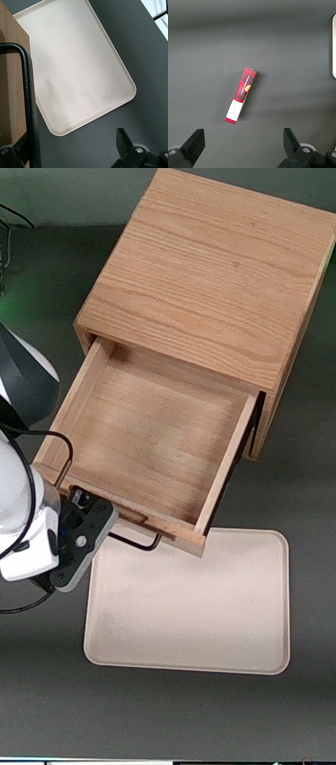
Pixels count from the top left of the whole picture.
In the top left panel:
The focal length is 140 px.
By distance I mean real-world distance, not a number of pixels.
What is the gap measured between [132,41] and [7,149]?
403 millimetres

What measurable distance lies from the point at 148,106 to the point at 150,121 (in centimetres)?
4.3

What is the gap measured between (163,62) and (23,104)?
388 mm

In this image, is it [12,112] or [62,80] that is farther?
[62,80]

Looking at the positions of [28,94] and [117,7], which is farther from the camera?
[117,7]

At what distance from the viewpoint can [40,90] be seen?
1.292 ft

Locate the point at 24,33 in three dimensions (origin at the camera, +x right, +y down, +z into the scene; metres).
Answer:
(-0.104, -0.088, 0.234)

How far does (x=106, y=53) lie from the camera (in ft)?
1.309

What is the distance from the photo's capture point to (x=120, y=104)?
386 mm

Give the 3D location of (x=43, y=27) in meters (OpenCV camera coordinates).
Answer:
(-0.124, -0.171, 0.408)

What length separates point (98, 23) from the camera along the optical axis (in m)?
0.406

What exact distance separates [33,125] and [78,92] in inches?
10.78

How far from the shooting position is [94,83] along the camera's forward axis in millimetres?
393

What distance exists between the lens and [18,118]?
0.169m

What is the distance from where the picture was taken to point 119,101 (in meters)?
0.387

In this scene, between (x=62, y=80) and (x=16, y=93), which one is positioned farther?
(x=62, y=80)

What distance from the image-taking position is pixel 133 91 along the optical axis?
15.27 inches
